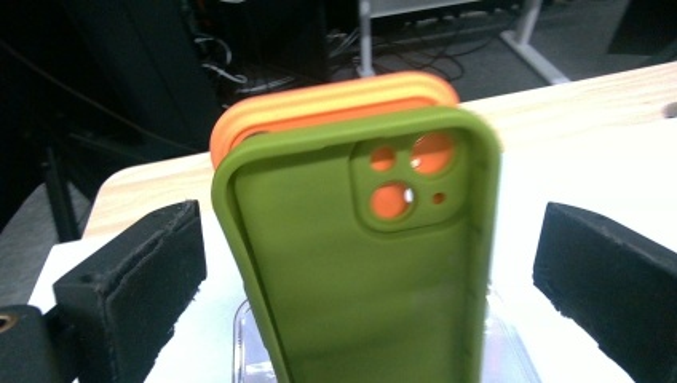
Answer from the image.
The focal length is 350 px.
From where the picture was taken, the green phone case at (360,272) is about 11.4cm away.
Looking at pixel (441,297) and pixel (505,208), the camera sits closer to pixel (441,297).
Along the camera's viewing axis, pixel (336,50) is 183.6cm out.
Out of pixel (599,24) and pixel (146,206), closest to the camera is pixel (146,206).
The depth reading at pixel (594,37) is 167.9cm.
